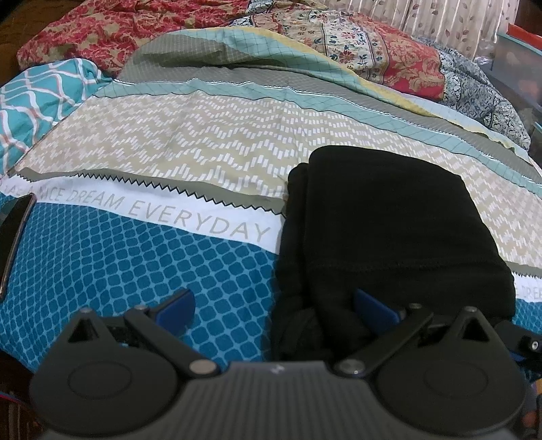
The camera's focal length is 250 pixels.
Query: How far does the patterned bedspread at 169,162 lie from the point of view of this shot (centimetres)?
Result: Around 27.5 centimetres.
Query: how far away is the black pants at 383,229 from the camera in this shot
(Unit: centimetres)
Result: Around 18.5 centimetres.
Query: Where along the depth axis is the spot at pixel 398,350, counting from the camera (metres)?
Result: Around 0.067 metres.
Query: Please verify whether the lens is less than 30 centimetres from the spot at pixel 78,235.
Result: Yes.
